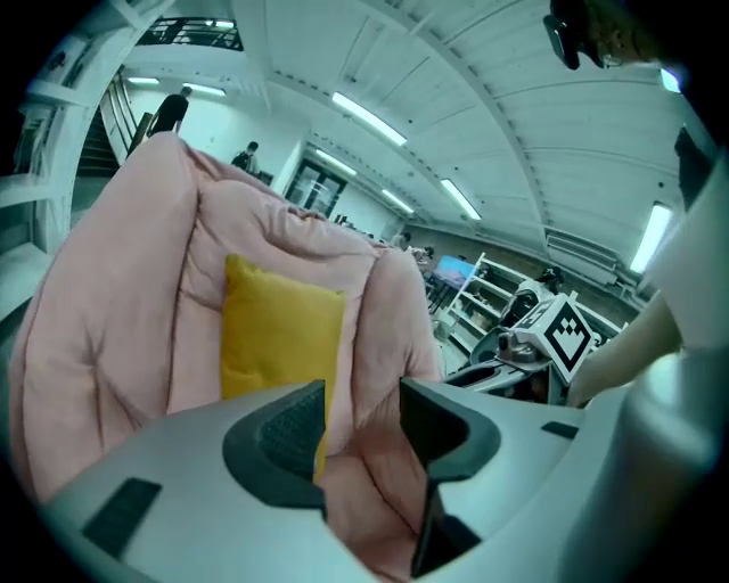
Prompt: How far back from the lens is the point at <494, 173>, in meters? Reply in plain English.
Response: Measured from the camera, the point at <494, 173> is 2.040 meters away.

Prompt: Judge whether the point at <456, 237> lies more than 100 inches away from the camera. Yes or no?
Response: Yes.

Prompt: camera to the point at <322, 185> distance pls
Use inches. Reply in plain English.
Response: From the viewpoint of this photo, the point at <322, 185> is 186.4 inches away.

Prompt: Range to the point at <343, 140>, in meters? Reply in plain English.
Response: The z-distance from the camera to the point at <343, 140> is 3.469 meters.

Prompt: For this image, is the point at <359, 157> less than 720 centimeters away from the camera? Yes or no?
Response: Yes.

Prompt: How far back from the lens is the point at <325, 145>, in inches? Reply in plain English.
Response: In this image, the depth of the point at <325, 145> is roughly 151.1 inches.

